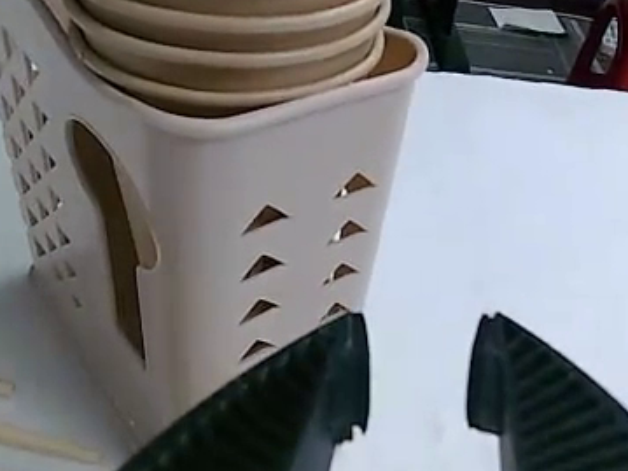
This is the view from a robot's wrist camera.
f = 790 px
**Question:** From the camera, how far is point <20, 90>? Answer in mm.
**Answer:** About 239 millimeters from the camera.

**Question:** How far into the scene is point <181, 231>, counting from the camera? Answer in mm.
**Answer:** The depth is 185 millimeters.

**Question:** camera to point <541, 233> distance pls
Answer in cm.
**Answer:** It's about 38.2 centimeters away.

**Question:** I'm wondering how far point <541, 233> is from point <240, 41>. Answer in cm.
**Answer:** I'd say 25.6 centimeters.

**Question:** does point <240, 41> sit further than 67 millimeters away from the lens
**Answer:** yes

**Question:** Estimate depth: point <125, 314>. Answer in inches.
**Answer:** Estimated at 9.6 inches.

